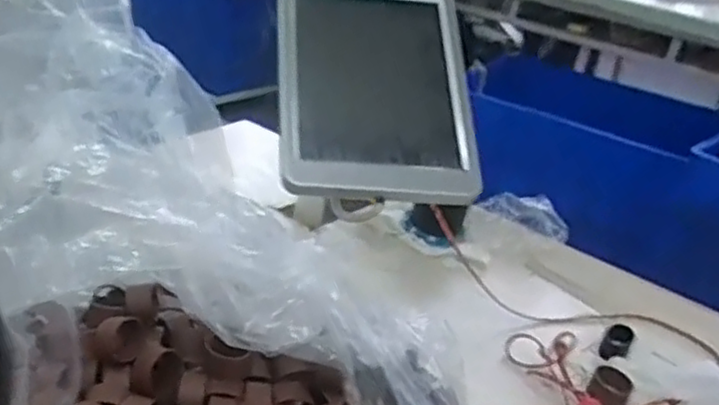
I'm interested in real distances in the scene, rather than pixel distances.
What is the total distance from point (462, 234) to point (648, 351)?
20.9cm

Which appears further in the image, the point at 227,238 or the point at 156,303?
the point at 156,303

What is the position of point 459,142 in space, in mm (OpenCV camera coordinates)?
(74, -45, 566)

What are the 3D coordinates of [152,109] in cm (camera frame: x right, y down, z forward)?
(-13.1, -5.9, 44.7)

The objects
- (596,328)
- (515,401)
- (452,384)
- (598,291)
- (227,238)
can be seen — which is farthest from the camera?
(598,291)

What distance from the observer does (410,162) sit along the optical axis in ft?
1.799

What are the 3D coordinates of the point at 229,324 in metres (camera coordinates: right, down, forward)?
(-0.083, 0.078, 0.452)

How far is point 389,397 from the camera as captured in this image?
0.434 metres

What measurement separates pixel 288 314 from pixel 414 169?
0.491 ft

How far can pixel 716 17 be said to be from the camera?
8.036 ft

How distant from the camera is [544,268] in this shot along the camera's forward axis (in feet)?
2.499

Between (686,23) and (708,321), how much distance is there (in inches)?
77.71

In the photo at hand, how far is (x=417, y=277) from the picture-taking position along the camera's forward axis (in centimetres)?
71.8

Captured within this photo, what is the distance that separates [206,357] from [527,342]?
280 mm

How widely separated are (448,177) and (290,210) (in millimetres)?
290

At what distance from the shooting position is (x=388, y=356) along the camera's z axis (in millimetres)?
463

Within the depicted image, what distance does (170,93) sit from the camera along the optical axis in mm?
444

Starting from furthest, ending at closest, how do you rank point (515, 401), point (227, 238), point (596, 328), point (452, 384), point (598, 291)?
1. point (598, 291)
2. point (596, 328)
3. point (515, 401)
4. point (452, 384)
5. point (227, 238)

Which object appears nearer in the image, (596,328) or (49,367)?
(49,367)

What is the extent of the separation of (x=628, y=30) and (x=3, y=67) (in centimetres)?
259.8

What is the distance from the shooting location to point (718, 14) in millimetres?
2467

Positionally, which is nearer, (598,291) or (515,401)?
(515,401)

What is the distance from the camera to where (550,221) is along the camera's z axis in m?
0.767
